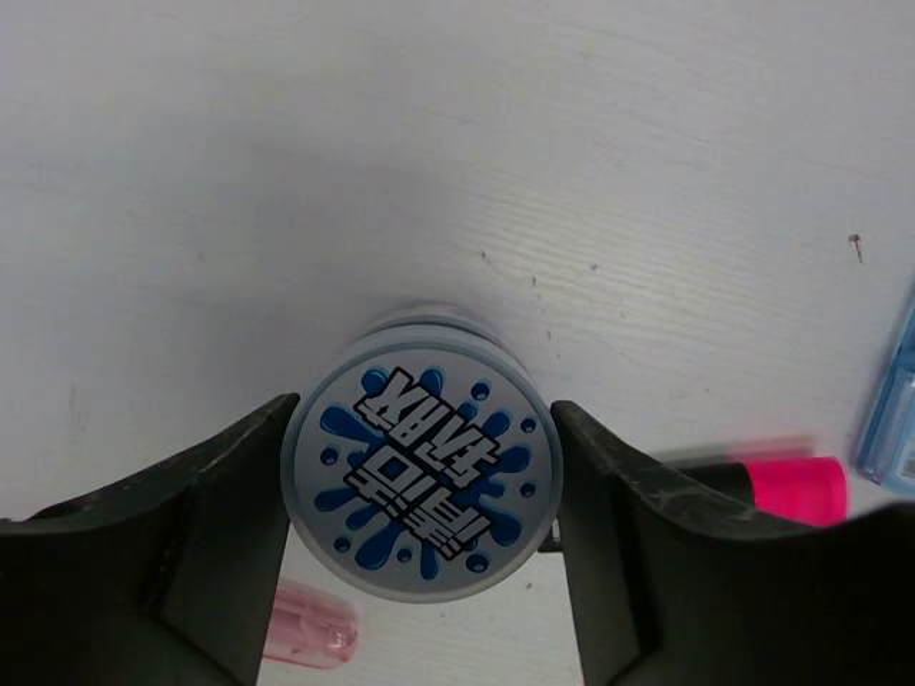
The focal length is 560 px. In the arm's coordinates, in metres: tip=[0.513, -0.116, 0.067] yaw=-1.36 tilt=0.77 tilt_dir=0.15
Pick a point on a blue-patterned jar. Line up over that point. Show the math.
Blue-patterned jar: at (422, 485)
Going straight down, the gripper lands at: (426, 411)
Gap right in the image ≈ -0.001 m
Gap up in the image ≈ -0.011 m
Image right, in the arm's axes = (cos(yaw), sin(yaw)) = (cos(-1.36), sin(-1.36)) = (0.209, -0.978)
Image up, in the arm's axes = (-sin(yaw), cos(yaw)) = (0.978, 0.209)
Move = gap right × image right + gap up × image up = -0.001 × (0.209, -0.978) + (-0.011) × (0.978, 0.209) = (-0.011, -0.001) m
Target = tip + move = (0.513, -0.116) + (-0.011, -0.001) = (0.502, -0.117) m
Distance to move = √((-0.011)² + (-0.001)²) = 0.011 m
Lined up already (within 0.02 m)? 0.011 < 0.02, so yes
